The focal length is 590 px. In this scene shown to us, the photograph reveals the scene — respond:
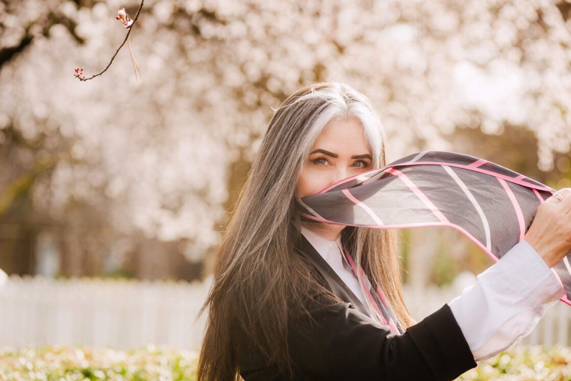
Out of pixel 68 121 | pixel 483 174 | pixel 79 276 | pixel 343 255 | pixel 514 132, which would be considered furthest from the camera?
pixel 79 276

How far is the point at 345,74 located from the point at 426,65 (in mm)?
1217

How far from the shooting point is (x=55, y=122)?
12.6m

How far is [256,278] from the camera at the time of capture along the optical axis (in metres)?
1.78

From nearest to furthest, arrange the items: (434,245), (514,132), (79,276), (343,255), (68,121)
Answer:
(343,255) → (68,121) → (514,132) → (434,245) → (79,276)

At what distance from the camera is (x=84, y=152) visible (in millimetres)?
13791

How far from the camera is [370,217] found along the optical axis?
1866 mm

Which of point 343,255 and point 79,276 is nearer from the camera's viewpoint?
point 343,255

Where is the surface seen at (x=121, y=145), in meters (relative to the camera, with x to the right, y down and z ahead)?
(-3.35, -0.91, 12.04)

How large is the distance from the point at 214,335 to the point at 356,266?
598 millimetres

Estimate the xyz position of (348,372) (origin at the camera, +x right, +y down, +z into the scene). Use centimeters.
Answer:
(16, 48, 156)

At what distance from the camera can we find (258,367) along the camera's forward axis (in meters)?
1.81

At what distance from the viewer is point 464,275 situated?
10.8 m

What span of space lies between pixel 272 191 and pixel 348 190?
254 millimetres

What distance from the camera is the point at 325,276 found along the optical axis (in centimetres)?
185

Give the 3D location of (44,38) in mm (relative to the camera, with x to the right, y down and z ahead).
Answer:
(-3138, -1976, 7666)

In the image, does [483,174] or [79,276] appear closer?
[483,174]

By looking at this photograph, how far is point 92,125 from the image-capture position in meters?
11.5

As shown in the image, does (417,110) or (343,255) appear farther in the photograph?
(417,110)

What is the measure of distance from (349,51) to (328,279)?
6.76 meters

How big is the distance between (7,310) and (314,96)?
8.12 metres

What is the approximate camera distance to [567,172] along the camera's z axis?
44.8ft

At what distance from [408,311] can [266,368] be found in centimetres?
90
